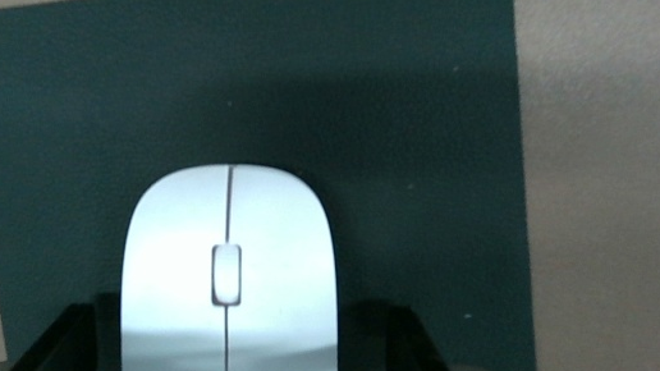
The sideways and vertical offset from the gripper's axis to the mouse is 0.000 meters left and 0.033 meters up.
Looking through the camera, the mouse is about 0.126 meters away.
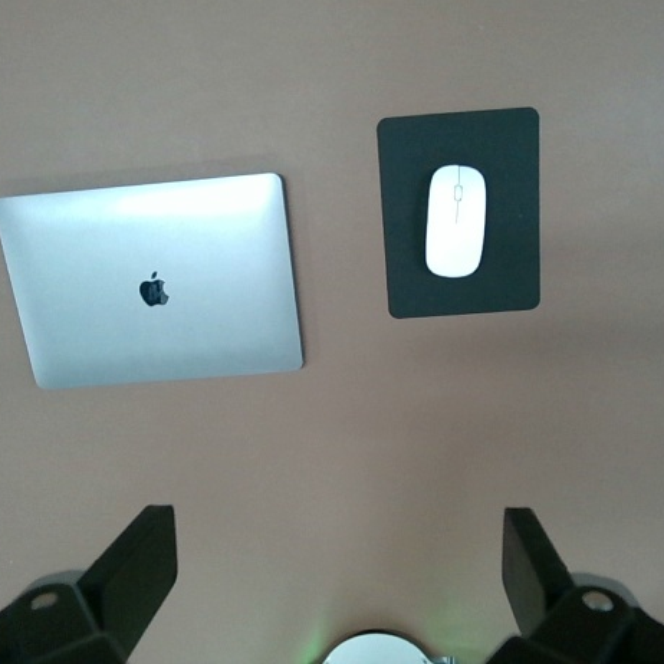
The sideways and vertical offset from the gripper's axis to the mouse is 0.093 meters right and 0.149 meters up.
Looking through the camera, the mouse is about 0.556 meters away.
